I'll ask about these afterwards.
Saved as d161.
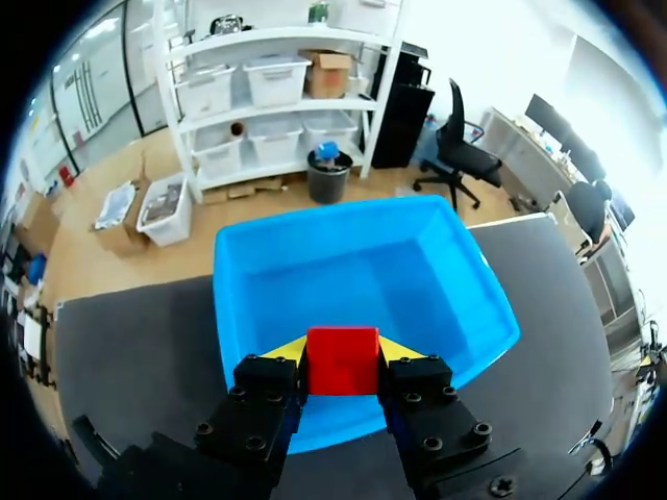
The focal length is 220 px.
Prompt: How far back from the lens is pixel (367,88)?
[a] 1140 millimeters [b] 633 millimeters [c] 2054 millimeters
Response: [a]

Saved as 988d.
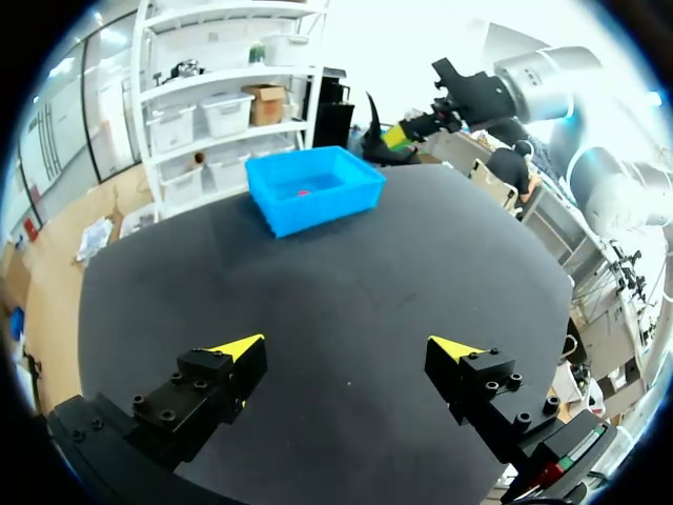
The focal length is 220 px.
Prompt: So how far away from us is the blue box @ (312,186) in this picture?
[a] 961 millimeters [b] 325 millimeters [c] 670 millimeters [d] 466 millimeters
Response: [d]

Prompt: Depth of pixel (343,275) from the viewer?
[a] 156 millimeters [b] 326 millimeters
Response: [b]

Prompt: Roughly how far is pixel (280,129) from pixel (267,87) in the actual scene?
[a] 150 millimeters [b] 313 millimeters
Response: [b]

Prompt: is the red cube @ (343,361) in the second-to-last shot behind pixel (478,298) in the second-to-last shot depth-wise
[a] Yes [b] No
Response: [b]

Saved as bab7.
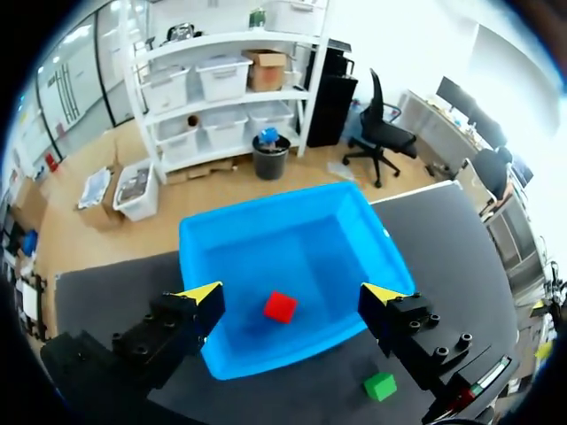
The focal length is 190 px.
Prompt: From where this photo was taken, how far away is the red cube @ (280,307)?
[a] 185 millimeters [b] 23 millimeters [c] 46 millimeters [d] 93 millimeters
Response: [a]

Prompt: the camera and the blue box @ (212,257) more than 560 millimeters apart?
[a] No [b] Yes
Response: [a]

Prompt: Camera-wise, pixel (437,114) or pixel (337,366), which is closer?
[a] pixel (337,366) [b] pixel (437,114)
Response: [a]

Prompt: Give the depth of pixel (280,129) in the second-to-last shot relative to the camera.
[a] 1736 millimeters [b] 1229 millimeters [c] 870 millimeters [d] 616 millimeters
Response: [b]

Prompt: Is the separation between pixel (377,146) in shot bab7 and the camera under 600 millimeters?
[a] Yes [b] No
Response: [b]

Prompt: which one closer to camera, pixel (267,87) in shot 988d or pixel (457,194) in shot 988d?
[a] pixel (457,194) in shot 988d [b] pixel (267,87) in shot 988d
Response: [a]

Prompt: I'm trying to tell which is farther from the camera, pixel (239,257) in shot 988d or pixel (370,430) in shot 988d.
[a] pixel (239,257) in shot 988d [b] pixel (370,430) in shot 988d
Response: [a]

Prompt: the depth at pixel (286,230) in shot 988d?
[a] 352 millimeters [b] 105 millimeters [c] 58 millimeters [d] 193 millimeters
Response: [a]

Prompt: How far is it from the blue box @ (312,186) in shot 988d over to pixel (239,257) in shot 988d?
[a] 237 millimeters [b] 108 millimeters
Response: [a]

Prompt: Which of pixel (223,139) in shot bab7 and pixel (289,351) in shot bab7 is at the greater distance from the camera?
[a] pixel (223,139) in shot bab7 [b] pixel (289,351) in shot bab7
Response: [a]

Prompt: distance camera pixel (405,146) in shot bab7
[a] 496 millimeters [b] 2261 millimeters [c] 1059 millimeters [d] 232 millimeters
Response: [c]

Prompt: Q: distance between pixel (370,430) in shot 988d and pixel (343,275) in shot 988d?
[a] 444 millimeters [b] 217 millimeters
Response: [b]

